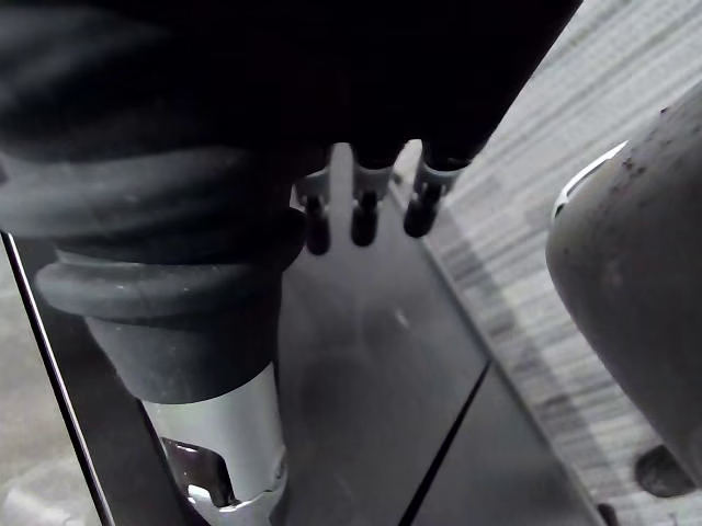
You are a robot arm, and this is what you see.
Question: 4 centimeters — is the spot at (145, 363) closer than that to the camera?
Answer: No

Question: From where the camera sits, does the spot at (674, 57) lie nearer than the spot at (319, 481)?
Answer: No

Question: quick q: the spot at (679, 199) farther from cam than the spot at (516, 224)?
Answer: No

Question: Distance between the spot at (516, 224) and the spot at (660, 69) please
Roughly is fine. Answer in a sentence.
Answer: The spot at (660, 69) lies at a distance from the spot at (516, 224) of about 26 centimeters.

Question: From where this photo was taken, how far away is the spot at (261, 343)? Roughly is fine. Answer in a sentence.
Answer: From the viewpoint of this photo, the spot at (261, 343) is 6 centimeters away.

